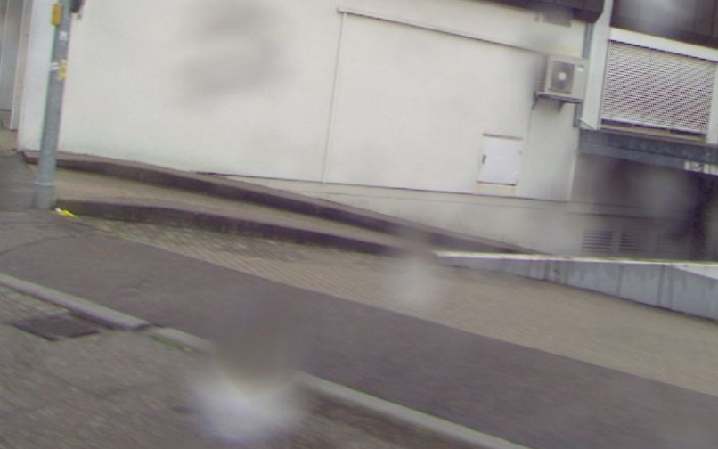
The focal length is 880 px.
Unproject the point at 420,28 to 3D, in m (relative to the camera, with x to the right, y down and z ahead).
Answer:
(1.08, -3.36, 15.38)

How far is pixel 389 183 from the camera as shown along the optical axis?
1567cm

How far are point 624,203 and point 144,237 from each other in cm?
1197

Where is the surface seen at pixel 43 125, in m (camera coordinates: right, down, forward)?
(-4.54, -1.41, 13.17)

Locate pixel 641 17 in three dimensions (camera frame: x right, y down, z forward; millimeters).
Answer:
(5699, -3986, 16967)

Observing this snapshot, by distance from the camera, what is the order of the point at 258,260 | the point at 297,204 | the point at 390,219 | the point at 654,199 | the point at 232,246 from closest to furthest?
the point at 258,260 → the point at 232,246 → the point at 297,204 → the point at 390,219 → the point at 654,199

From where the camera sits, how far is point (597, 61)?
16.9 m

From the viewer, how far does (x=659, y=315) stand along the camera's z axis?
36.4ft

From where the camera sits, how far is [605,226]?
17894 millimetres

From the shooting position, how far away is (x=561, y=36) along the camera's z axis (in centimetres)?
1665

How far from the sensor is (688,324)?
436 inches

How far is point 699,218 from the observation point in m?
18.7

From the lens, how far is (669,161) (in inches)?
585

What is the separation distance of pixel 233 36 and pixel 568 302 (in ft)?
24.1

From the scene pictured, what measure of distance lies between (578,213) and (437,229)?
10.7 feet

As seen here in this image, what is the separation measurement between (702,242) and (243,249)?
42.5 ft

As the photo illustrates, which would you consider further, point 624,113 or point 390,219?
point 624,113

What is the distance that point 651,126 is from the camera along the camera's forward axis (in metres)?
17.7

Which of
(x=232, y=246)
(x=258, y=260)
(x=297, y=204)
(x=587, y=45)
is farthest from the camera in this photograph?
(x=587, y=45)

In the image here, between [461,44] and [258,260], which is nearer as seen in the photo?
[258,260]

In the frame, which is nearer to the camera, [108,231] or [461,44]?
[108,231]

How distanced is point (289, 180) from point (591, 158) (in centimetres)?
632

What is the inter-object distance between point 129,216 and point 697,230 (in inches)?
528
